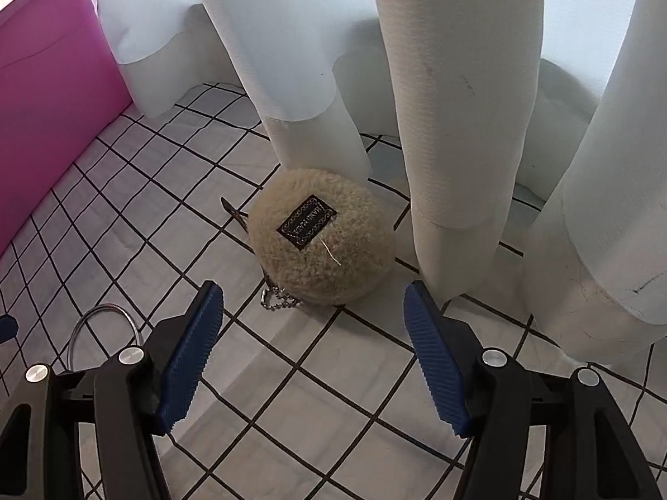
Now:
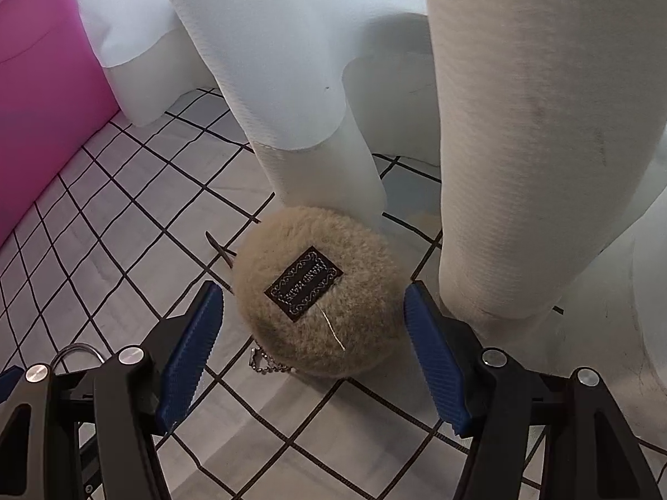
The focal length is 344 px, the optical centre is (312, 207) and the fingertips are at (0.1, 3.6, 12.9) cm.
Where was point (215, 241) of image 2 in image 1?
[230, 204]
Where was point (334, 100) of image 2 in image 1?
[327, 84]
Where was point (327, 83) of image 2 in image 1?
[321, 71]
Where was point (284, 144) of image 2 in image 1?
[288, 116]
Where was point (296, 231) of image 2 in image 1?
[299, 185]
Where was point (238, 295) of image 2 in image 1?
[254, 239]
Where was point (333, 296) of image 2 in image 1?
[330, 229]
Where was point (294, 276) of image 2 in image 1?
[299, 216]
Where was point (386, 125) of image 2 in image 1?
[370, 109]
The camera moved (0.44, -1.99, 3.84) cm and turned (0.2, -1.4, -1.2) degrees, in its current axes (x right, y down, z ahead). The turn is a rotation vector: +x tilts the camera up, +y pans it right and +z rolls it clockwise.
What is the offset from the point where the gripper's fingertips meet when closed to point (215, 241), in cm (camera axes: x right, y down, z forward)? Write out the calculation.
Match in image 1: (230, 204)
Lens distortion: small
Corrected for the turn = (230, 204) rotated by (-0.2, 1.4, 1.2) degrees = (239, 204)
Disparity in y = 204 - 241 = -37 px
Pixels from centre = 204 - 207 = -3 px
Depth = (focal length * move down - pixels from centre * move ahead) / disparity = (344 * (-1.99) - (-3) * 3.84) / (-37) = (-684.56 - (-11.52)) / (-37) = -673.04 / (-37) = 18.2 cm
Right of the camera ≈ -5.3 cm
Down from the camera ≈ 1.9 cm
Offset = (right, down, depth) - fingertips = (-5.3, 1.9, 18.2) - (0.1, 3.6, 12.9) = (-5.4, -1.7, 5.3) cm
Between the fingers? no
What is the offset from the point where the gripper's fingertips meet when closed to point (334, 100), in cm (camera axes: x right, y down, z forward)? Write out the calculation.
Match in image 1: (327, 84)
Lens distortion: too large to triangulate
Depth by eye ≈ 11.7 cm
Right of the camera ≈ 0.8 cm
Down from the camera ≈ -3.8 cm
Offset = (right, down, depth) - fingertips = (0.8, -3.8, 11.7) - (0.1, 3.6, 12.9) = (0.7, -7.4, -1.2) cm
Between the fingers? no
